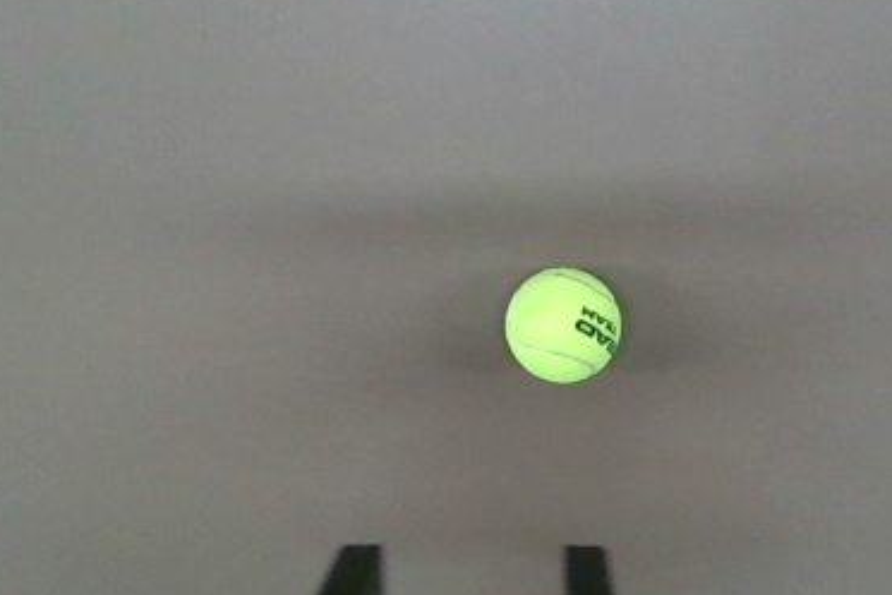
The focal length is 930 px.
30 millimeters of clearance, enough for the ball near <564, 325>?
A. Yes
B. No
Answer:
B. No
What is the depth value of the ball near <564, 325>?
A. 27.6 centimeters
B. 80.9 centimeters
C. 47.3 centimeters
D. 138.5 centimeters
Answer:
C. 47.3 centimeters
